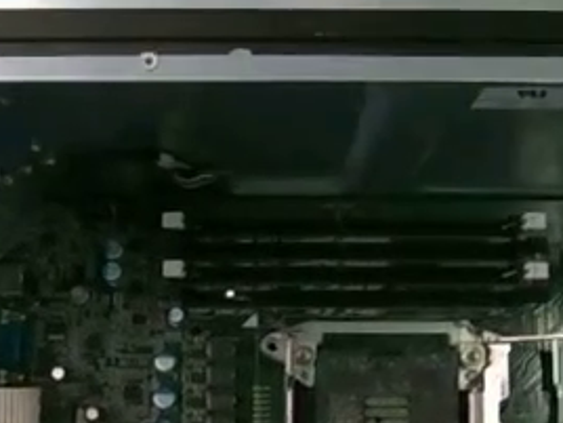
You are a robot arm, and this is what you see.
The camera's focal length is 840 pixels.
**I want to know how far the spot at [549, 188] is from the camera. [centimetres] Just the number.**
35.0

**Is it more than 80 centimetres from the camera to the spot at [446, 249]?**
no

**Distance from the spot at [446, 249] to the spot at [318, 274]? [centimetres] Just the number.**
5.5

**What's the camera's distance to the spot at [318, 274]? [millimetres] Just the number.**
352

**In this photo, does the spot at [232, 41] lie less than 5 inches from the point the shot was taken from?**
no

